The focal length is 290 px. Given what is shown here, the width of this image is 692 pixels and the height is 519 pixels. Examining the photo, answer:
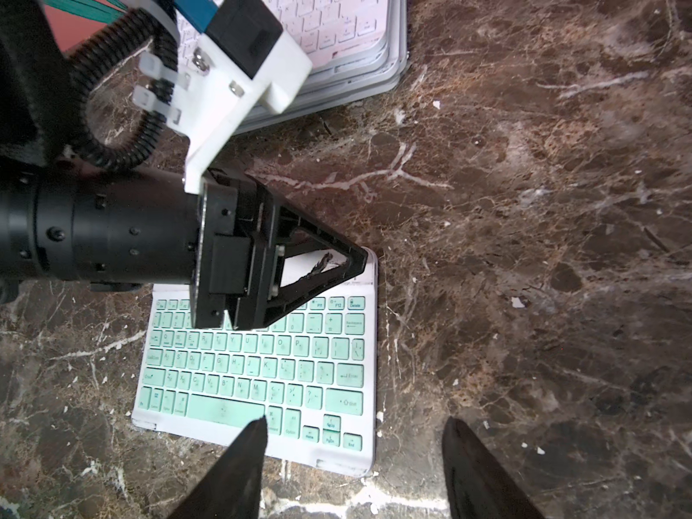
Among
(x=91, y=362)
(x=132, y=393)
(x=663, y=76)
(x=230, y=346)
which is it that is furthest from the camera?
(x=91, y=362)

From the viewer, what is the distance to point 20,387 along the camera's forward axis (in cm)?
37.8

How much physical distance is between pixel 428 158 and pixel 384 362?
149 millimetres

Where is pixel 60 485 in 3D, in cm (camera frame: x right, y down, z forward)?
(-30.0, 22.2, 30.7)

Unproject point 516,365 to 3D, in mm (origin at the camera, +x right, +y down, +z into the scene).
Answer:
(104, 61, 173)

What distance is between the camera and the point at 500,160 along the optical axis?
206 mm

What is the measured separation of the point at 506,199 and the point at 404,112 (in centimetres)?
10.9

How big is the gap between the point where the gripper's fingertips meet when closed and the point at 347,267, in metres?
0.092

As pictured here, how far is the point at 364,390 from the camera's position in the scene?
0.203m

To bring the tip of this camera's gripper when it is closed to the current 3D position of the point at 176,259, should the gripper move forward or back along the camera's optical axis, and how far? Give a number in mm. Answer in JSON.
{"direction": "forward", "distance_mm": 39}

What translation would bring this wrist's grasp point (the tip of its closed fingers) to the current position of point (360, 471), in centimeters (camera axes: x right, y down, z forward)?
(0.8, 8.1, 9.9)

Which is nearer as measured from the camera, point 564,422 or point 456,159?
point 564,422

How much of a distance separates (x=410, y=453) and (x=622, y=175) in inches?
8.23

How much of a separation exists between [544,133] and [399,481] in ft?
0.778

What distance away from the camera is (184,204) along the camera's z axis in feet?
0.437

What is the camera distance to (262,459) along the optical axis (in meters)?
0.089

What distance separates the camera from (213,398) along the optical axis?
0.254 meters

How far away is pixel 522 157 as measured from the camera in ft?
0.659

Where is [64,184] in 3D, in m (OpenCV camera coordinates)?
(-0.108, -0.027, 0.115)

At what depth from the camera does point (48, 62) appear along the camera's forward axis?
9.1 cm

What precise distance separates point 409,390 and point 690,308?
0.518 feet

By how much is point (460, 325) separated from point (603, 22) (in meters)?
0.220

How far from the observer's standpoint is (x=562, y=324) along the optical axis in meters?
0.169

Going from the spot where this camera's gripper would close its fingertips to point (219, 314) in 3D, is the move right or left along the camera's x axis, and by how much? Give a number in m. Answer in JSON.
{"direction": "left", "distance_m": 0.062}

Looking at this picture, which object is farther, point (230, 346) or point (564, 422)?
point (230, 346)

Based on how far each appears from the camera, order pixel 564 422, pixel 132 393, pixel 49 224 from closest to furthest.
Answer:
pixel 49 224 → pixel 564 422 → pixel 132 393

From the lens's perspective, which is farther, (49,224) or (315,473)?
(315,473)
